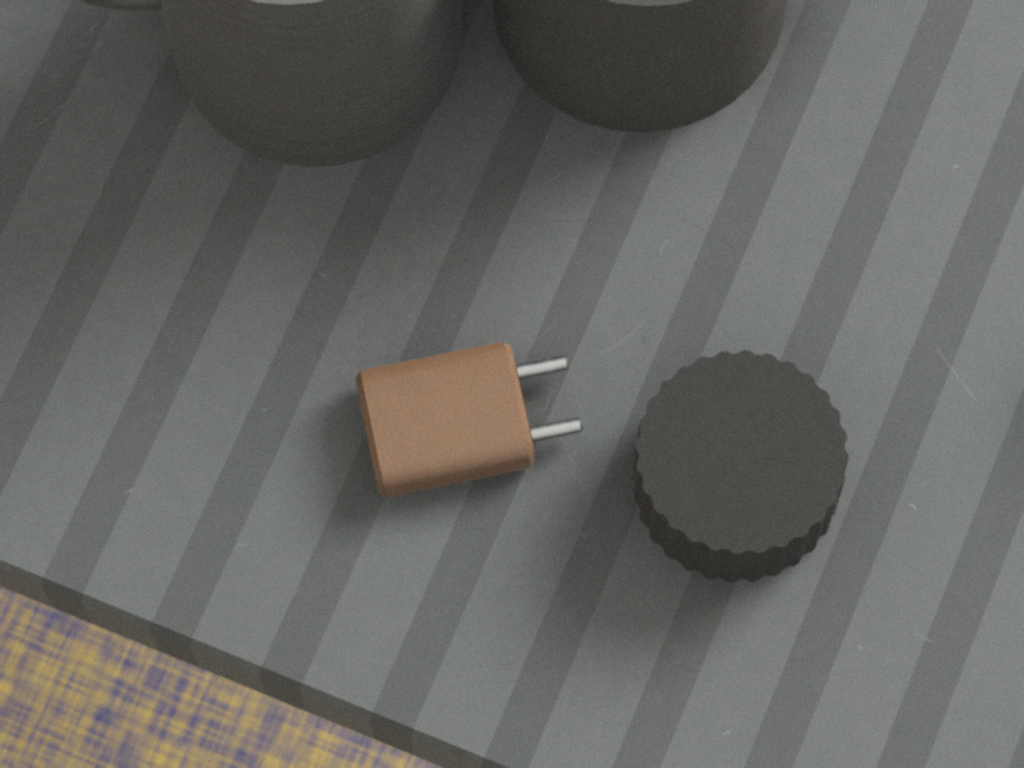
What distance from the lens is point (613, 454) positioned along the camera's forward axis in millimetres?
967

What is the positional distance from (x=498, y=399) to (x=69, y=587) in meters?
0.132

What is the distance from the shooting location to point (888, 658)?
94.8cm

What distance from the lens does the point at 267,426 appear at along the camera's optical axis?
97.0 cm

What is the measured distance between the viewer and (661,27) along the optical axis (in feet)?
3.041

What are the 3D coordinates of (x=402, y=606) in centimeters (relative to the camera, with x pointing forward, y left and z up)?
(95.4, 3.1, -6.3)

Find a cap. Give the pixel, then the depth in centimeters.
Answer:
[739,466], 93.3 centimeters

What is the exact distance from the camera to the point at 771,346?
3.204 feet

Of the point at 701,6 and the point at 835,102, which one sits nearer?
the point at 701,6

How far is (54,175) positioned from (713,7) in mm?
206

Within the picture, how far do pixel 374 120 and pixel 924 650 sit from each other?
21.7 cm

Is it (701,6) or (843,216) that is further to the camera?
(843,216)

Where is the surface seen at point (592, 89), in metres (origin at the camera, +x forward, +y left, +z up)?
(0.973, -0.023, 0.084)

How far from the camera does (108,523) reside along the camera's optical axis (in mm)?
962

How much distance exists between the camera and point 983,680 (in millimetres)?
946

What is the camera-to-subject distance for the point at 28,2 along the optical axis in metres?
1.012

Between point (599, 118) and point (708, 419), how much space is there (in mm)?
107

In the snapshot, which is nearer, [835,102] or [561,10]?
[561,10]
